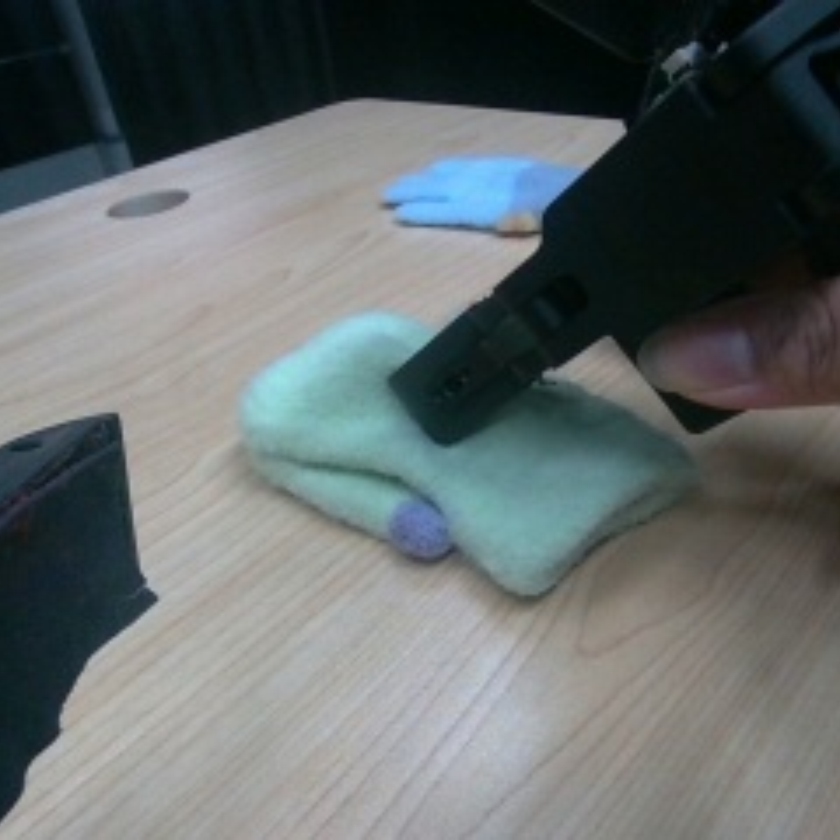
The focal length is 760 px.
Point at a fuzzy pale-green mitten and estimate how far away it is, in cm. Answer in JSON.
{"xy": [463, 453], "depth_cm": 18.9}
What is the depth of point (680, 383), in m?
0.142
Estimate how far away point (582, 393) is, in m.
0.206
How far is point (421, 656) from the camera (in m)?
0.162
